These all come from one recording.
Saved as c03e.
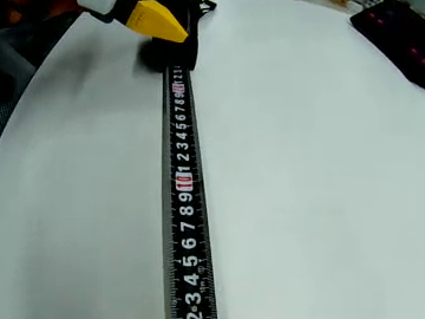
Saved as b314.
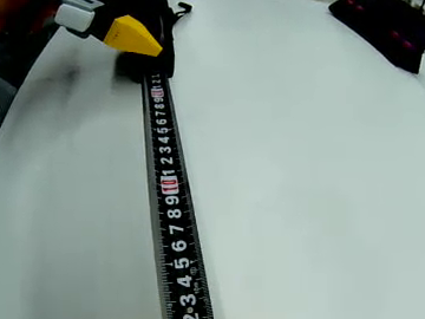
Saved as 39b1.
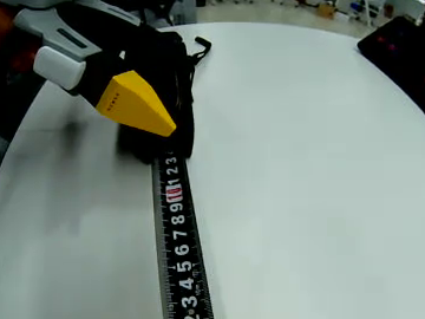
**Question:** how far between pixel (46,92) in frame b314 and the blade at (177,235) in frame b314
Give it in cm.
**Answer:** 25.8 cm

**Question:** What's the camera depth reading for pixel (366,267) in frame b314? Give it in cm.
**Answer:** 13.4 cm

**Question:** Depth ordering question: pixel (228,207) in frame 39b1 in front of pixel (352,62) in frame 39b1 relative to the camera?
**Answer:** yes

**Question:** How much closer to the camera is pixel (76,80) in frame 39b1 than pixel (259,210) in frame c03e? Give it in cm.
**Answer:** 2.5 cm

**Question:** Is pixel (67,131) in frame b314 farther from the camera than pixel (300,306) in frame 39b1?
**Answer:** yes

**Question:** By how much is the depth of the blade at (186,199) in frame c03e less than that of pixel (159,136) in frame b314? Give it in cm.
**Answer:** 3.0 cm

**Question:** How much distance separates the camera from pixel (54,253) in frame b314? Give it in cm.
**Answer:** 13.6 cm

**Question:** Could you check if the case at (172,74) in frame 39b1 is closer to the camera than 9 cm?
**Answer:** no

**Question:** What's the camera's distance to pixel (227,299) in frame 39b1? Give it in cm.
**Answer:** 12.6 cm

